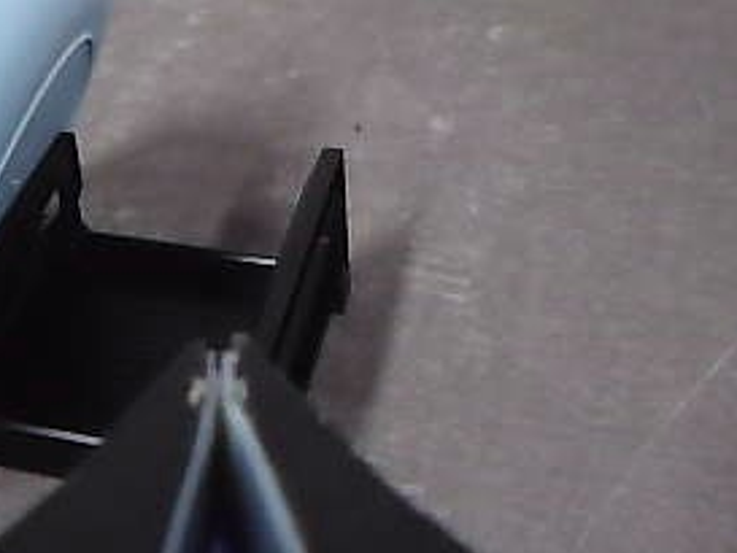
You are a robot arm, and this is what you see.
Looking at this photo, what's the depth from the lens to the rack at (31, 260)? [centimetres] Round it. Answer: Maybe 48 centimetres.
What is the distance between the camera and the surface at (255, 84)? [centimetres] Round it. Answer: 62 centimetres.
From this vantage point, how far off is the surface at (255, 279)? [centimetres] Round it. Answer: About 50 centimetres from the camera.
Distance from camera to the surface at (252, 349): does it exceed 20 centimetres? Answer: no
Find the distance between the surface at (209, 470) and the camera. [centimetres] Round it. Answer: I'd say 11 centimetres.
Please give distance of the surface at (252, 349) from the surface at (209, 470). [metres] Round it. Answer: Just about 0.02 metres.
